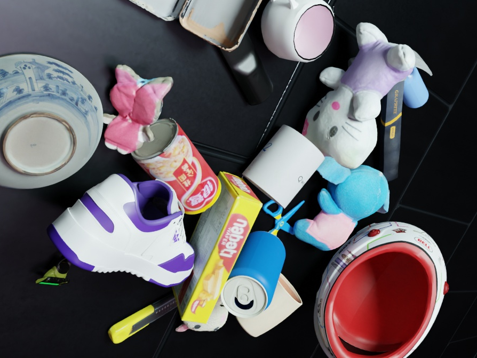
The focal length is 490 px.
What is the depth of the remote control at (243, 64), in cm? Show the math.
Opposite edges: (237, 47), (263, 101)
Physical size across the view ≈ 7.9 cm
Size in the image = sqrt((263 - 237)^2 + (101 - 47)^2) = 60 px
Distance = focal length * physical size / size in the image = 490 * 7.9 / 60 = 64.5 cm
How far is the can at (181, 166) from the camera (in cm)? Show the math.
Opposite edges: (150, 126), (218, 197)
Physical size across the view ≈ 12.4 cm
Size in the image = sqrt((218 - 150)^2 + (197 - 126)^2) = 98 px
Distance = focal length * physical size / size in the image = 490 * 12.4 / 98 = 62.0 cm
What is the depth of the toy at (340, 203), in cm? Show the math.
Opposite edges: (363, 165), (326, 251)
Physical size across the view ≈ 17.0 cm
Size in the image = sqrt((363 - 326)^2 + (251 - 165)^2) = 94 px
Distance = focal length * physical size / size in the image = 490 * 17.0 / 94 = 88.6 cm
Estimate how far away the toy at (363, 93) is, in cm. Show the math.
Opposite edges: (385, 35), (322, 153)
Physical size across the view ≈ 20.3 cm
Size in the image = sqrt((385 - 322)^2 + (153 - 35)^2) = 134 px
Distance = focal length * physical size / size in the image = 490 * 20.3 / 134 = 74.2 cm
